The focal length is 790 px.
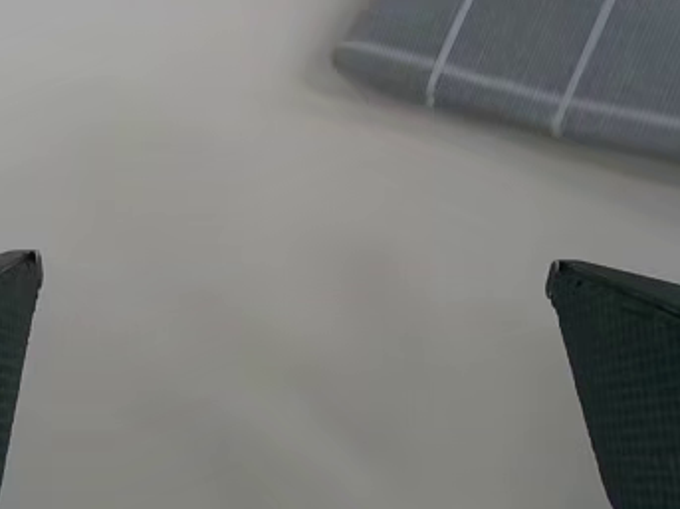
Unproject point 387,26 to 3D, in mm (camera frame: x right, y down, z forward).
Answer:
(14, -69, 238)

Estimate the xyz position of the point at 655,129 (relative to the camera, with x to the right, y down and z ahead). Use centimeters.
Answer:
(8.2, -3.3, 21.7)

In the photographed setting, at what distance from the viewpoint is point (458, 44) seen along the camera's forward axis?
23.0 cm

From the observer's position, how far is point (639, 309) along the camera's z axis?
3.39 inches

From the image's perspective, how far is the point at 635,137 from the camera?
21.6 centimetres

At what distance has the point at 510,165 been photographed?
0.22m

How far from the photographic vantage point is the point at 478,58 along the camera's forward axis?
0.23m

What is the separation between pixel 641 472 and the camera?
3.35 inches

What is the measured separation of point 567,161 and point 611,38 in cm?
3.8

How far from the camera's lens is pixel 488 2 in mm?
234

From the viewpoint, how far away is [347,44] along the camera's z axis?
238 millimetres

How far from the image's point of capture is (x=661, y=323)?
8.2 centimetres

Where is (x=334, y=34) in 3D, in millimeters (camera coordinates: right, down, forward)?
(-2, -72, 256)
